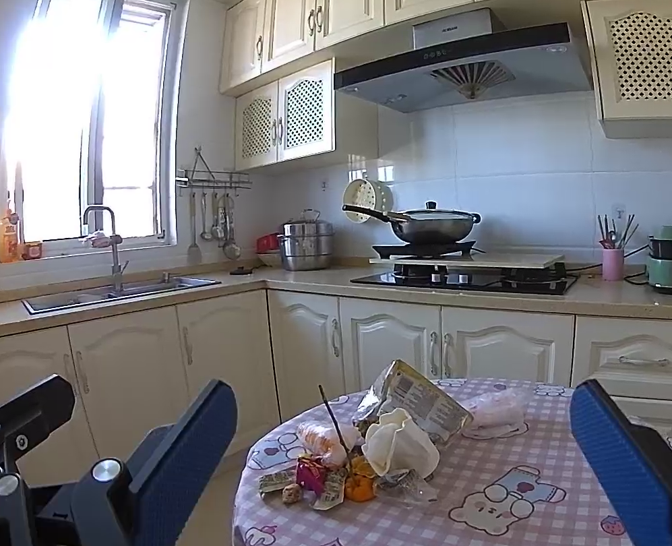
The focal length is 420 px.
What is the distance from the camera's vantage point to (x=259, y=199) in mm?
2366

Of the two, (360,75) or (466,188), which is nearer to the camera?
(360,75)

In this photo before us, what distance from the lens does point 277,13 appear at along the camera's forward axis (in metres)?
1.794

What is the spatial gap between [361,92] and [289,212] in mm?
992

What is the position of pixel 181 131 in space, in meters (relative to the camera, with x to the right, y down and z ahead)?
(-0.827, -0.721, 1.989)

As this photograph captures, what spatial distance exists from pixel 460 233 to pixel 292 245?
86.3 cm

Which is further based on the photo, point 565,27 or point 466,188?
point 466,188

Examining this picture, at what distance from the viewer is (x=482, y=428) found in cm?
52.2

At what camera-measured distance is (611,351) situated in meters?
0.888

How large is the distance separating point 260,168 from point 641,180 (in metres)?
1.843

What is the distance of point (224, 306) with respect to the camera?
1586mm

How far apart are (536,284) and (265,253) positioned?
149.1 centimetres

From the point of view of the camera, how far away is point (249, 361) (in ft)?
5.513

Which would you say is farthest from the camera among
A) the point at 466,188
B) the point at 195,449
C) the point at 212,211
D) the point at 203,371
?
the point at 212,211

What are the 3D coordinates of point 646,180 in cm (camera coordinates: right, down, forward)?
(112.8, -34.5, 119.1)

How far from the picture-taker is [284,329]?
1.703m

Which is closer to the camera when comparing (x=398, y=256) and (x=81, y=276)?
(x=398, y=256)

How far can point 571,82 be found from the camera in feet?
4.058

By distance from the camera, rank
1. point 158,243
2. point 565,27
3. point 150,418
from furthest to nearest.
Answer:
point 158,243, point 150,418, point 565,27

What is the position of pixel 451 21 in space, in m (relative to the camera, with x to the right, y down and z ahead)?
(0.385, -0.913, 1.265)

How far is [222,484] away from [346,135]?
1597 mm

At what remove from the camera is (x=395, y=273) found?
159.5 cm

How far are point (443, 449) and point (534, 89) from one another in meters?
1.454
